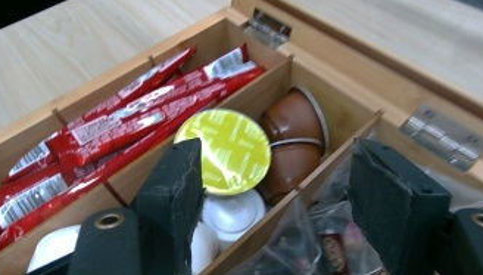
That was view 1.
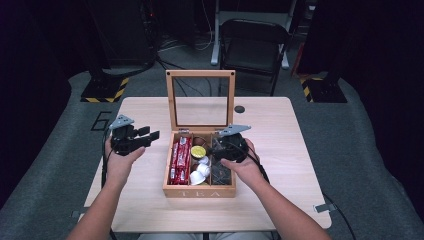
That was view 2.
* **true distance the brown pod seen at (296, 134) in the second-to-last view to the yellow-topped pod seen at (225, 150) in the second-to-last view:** 5.2 centimeters
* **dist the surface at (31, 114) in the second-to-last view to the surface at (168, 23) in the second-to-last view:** 21.9 centimeters
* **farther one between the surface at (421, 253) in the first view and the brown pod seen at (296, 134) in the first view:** The brown pod seen at (296, 134) in the first view
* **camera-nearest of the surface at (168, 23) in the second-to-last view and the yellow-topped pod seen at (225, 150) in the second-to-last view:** The yellow-topped pod seen at (225, 150) in the second-to-last view
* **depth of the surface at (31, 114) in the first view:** 20.0 centimeters
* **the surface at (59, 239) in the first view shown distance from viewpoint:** 14.9 centimeters
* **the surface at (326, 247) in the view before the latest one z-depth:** 15.1 centimeters
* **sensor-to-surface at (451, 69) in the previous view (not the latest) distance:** 30.2 centimeters
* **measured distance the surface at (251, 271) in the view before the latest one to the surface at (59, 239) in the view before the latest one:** 9.1 centimeters
